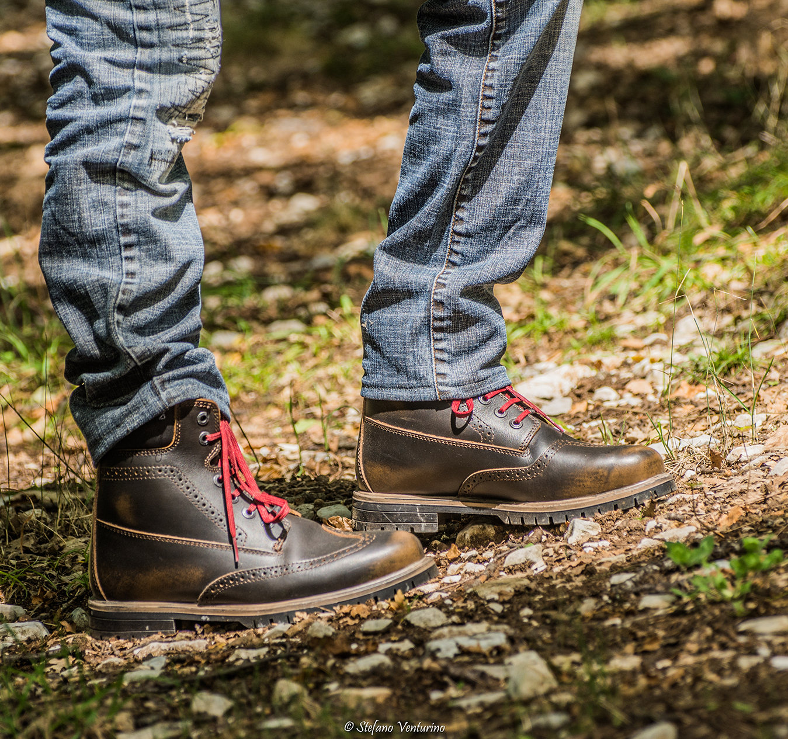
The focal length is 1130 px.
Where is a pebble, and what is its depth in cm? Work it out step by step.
Pixel: (169, 648)
Endpoints: (134, 652), (207, 643)
Apparent size = sqrt((207 - 134)**2 + (652 - 643)**2) = 74 px
True size ~ 6.4 cm
Distance = focal length * true size / apparent size = 1130 * 6.4 / 74 = 97.7 cm
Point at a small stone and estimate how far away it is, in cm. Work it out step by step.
Pixel: (528, 676)
Endpoints: (510, 656), (544, 694)
Apparent size = sqrt((544 - 510)**2 + (694 - 656)**2) = 51 px
True size ~ 3.8 cm
Distance = focal length * true size / apparent size = 1130 * 3.8 / 51 = 84.2 cm
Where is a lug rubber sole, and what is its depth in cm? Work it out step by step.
Pixel: (242, 614)
Endpoints: (90, 628), (436, 573)
Apparent size = sqrt((436 - 90)**2 + (628 - 573)**2) = 350 px
True size ~ 30.7 cm
Distance = focal length * true size / apparent size = 1130 * 30.7 / 350 = 99.1 cm
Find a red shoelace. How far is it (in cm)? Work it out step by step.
Pixel: (243, 484)
Endpoints: (220, 420), (264, 521)
Apparent size = sqrt((264 - 220)**2 + (521 - 420)**2) = 110 px
True size ~ 9.8 cm
Distance = focal length * true size / apparent size = 1130 * 9.8 / 110 = 100.7 cm
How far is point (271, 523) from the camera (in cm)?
100.5
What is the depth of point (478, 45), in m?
0.997
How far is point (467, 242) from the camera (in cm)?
104.1
